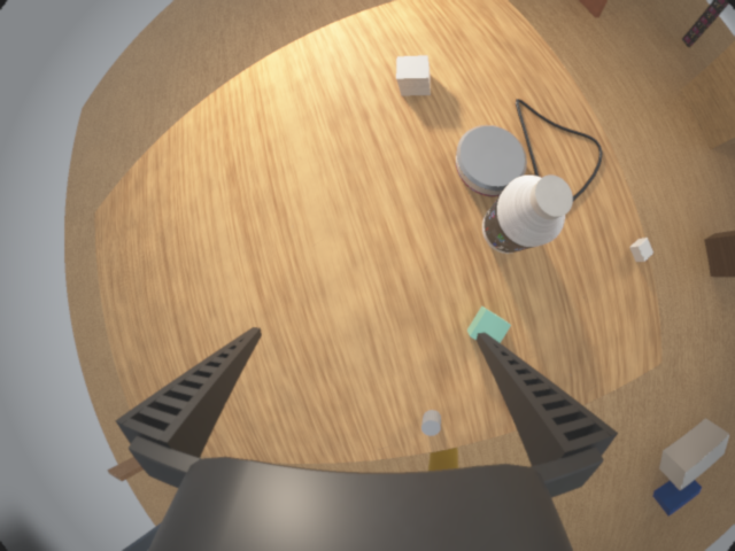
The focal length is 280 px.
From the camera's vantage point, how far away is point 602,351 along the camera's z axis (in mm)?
274

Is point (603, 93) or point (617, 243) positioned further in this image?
point (603, 93)

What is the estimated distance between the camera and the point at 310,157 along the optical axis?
1.222 feet

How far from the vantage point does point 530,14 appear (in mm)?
924

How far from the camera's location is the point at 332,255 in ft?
1.198

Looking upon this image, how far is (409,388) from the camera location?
13.44 inches

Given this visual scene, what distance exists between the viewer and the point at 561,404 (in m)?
0.069

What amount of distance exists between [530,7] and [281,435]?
2215 millimetres

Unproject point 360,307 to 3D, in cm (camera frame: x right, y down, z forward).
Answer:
(-0.9, 4.0, 35.7)

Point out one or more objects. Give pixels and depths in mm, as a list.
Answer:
- cube [641,249]: 238 mm
- cap [431,423]: 306 mm
- block [488,325]: 284 mm
- bottle [527,214]: 185 mm
- can [489,160]: 280 mm

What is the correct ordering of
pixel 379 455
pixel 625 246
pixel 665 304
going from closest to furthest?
pixel 625 246
pixel 379 455
pixel 665 304

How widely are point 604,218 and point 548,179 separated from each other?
21.7 centimetres

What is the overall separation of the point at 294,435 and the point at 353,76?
1.858ft

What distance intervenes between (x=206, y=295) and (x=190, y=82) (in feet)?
7.245

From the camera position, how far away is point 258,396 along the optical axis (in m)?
0.402

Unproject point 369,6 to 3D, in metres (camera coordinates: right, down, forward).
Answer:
(0.011, -1.647, 1.164)

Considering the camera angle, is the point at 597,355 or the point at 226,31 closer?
the point at 597,355

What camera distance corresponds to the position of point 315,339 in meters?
0.373
